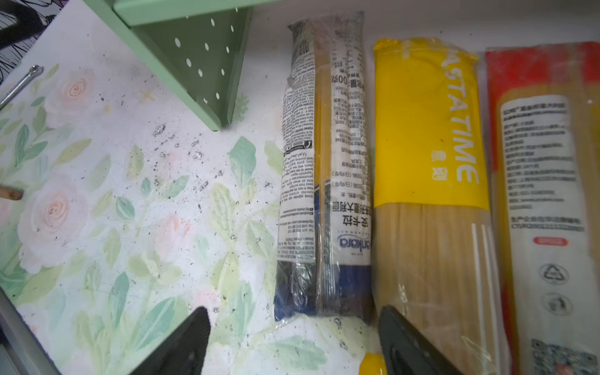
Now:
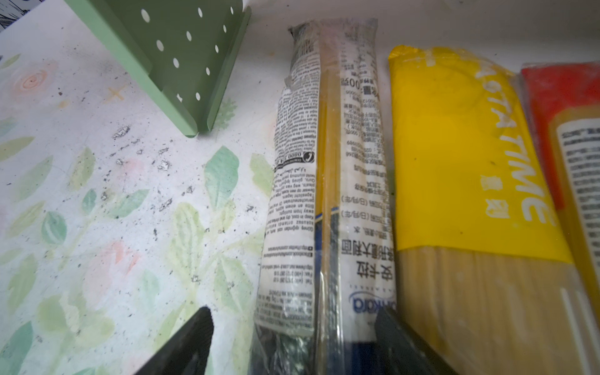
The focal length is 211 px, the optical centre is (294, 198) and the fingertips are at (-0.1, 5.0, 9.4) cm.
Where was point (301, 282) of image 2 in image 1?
[306, 231]
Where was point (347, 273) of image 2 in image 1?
[336, 223]
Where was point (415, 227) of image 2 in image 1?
[384, 190]
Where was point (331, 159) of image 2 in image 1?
[325, 145]
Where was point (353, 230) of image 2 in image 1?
[340, 195]
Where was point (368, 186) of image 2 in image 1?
[352, 162]
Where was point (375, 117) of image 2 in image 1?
[359, 106]
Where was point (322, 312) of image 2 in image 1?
[320, 248]
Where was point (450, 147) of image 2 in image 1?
[413, 129]
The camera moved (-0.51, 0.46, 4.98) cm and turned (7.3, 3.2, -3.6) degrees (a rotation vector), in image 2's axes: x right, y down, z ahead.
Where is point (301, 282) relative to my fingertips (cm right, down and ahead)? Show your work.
Match in image 1: (306, 231)
Lens distortion: small
Corrected for the turn = (306, 231) rotated by (-7.3, -3.2, 3.6) degrees = (291, 260)
Parallax in y = 260 - 282 = -22 px
Pixels from centre = 260 - 198 = 62 px
Depth = (focal length * move down - pixels from centre * move ahead) / parallax = (211 * 0.46 - 62 * 4.98) / (-22) = (97.06 - 308.76) / (-22) = -211.7 / (-22) = 9.6 cm
Right of the camera: about 0.3 cm
Down from the camera: about 3.6 cm
From the fingertips = (right, down, depth) - fingertips = (0.3, 3.6, 9.6) - (-0.1, 5.0, 9.4) = (0.4, -1.4, 0.2) cm
Would the fingertips close on that exact spot? maybe
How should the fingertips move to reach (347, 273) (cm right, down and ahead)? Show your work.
Match in image 1: (336, 223)
Lens distortion: small
Corrected for the turn = (336, 223) rotated by (-7.3, -3.2, 3.6) degrees = (322, 253)
Parallax in x = 322 - 347 = -25 px
Pixels from centre = 322 - 294 = 28 px
Depth = (focal length * move right - pixels from centre * move ahead) / parallax = (211 * (-0.51) - 28 * 4.98) / (-25) = (-107.61 - 139.44) / (-25) = -247.05 / (-25) = 9.9 cm
Right of the camera: about 2.5 cm
Down from the camera: about 3.3 cm
From the fingertips = (right, down, depth) - fingertips = (2.5, 3.3, 9.9) - (-0.1, 5.0, 9.4) = (2.6, -1.7, 0.5) cm
Would the fingertips close on that exact spot? maybe
